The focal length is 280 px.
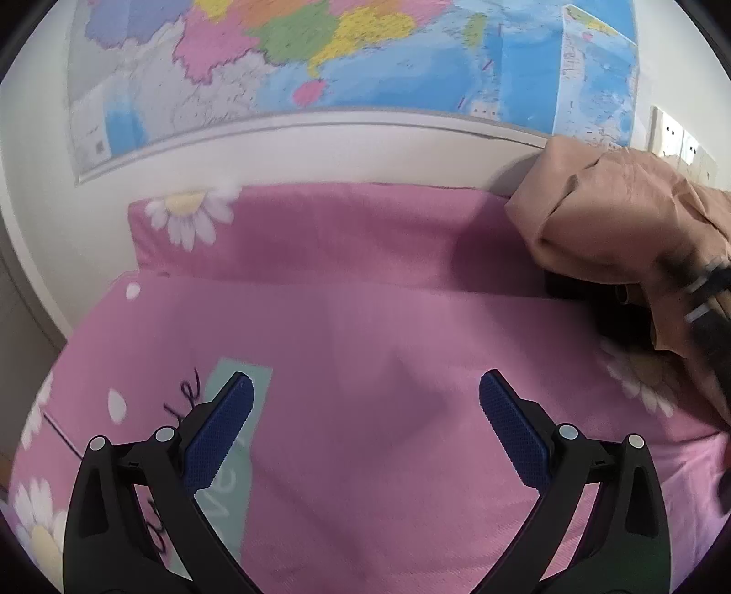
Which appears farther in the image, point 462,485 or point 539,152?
point 539,152

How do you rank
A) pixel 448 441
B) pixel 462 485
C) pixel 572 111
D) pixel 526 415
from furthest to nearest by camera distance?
pixel 572 111, pixel 448 441, pixel 462 485, pixel 526 415

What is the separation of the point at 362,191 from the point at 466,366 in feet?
0.69

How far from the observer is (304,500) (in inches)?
5.03

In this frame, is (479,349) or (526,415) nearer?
(526,415)

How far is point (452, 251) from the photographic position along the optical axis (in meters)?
0.32

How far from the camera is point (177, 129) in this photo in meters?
0.25

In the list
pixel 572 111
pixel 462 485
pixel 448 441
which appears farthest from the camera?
pixel 572 111

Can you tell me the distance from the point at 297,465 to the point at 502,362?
0.17m

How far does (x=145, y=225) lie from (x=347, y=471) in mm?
433

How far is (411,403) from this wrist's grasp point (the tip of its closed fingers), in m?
0.07

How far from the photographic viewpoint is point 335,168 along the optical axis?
29.3cm

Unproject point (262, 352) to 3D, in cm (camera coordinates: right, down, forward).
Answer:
(-8.1, 4.6, 21.0)

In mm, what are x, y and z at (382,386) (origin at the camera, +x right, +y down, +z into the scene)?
(11, 64, 189)

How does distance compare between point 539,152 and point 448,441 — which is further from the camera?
point 539,152

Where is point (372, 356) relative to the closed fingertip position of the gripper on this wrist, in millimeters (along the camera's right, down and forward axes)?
(5, 12, 78)

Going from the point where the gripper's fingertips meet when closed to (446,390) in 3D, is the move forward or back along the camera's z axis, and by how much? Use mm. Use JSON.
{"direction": "forward", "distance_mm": 54}

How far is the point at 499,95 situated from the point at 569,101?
94 millimetres

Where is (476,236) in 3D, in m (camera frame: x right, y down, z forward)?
(0.129, -0.067, 0.305)

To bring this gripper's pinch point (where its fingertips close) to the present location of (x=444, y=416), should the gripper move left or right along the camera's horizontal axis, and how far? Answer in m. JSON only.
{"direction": "right", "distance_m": 0.053}

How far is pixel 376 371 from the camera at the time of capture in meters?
0.20

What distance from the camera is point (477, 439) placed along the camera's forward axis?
0.15m

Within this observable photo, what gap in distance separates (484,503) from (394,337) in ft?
0.47

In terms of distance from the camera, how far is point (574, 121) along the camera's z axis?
21.2cm

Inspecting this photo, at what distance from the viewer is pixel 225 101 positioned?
0.24 metres

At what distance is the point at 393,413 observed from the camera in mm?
173

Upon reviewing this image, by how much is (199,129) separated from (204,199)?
95 millimetres
